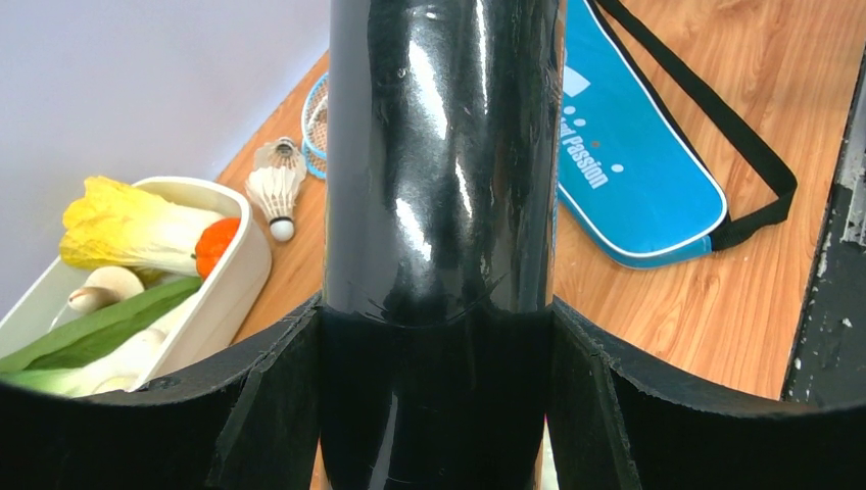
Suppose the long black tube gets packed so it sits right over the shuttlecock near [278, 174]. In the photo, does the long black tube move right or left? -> left
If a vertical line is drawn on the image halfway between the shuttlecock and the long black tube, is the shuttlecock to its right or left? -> left
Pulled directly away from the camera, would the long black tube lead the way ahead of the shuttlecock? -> no
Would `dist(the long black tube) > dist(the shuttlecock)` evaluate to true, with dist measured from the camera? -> no
